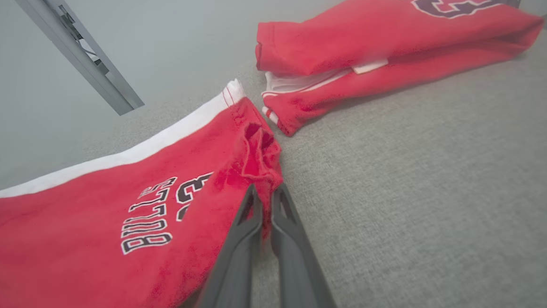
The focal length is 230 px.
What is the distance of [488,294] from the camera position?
0.083 metres

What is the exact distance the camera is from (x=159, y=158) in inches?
6.56

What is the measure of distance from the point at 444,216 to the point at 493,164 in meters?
0.041

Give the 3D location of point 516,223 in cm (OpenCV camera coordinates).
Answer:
(10.3, 2.9, 9.6)

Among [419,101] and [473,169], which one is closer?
[473,169]

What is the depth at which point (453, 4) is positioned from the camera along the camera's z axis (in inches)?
7.88

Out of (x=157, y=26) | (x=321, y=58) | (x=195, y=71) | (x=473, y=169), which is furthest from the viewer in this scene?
(x=195, y=71)

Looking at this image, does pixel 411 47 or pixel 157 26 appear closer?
pixel 411 47

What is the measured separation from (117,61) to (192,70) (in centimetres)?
16.6

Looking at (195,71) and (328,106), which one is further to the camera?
(195,71)

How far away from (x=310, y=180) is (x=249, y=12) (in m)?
0.514

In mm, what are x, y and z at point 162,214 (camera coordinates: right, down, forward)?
(-61, 34, 125)

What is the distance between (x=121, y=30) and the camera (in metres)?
0.490

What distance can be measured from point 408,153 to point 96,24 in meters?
0.620

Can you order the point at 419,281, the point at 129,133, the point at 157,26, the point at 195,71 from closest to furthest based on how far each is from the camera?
the point at 419,281, the point at 129,133, the point at 157,26, the point at 195,71

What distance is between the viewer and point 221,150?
0.515ft

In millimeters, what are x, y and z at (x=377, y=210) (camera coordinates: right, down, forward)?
(51, 28, 115)

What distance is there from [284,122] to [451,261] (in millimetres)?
114

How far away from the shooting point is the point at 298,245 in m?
0.069

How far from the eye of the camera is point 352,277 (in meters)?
0.097

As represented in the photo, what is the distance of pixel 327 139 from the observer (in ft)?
0.513

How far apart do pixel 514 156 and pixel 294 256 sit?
129 millimetres

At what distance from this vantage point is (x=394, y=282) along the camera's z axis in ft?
0.303
